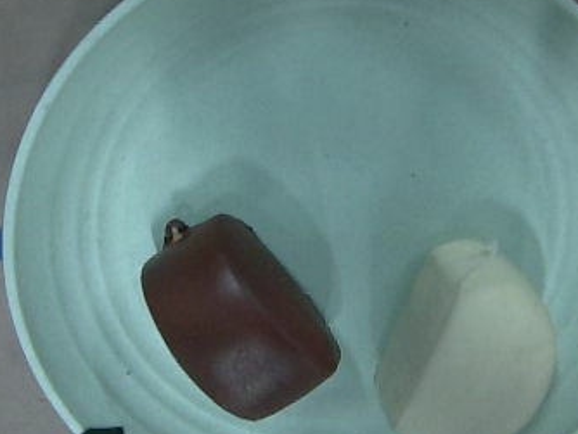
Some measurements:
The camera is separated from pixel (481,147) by 25.1 centimeters.
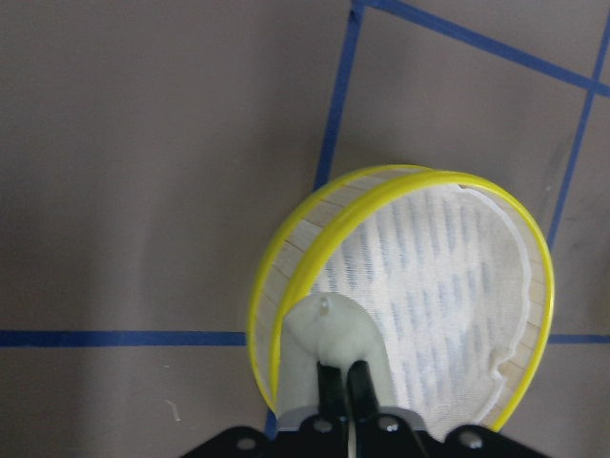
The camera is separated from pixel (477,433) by 10.6 centimeters.
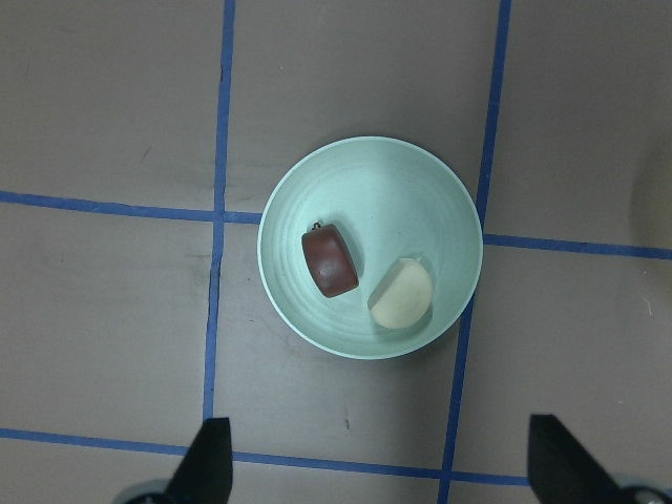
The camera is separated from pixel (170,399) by 48.2 centimeters.
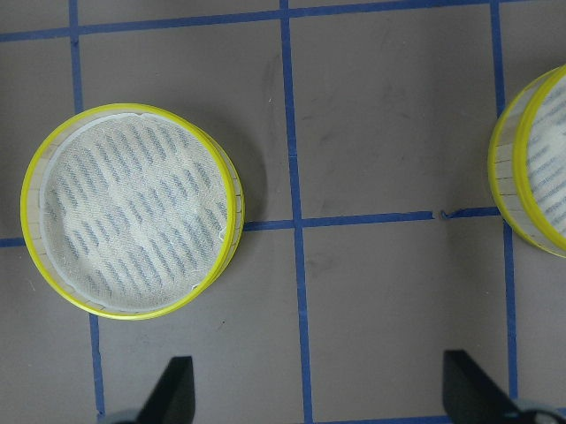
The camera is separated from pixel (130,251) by 44.9 centimeters.
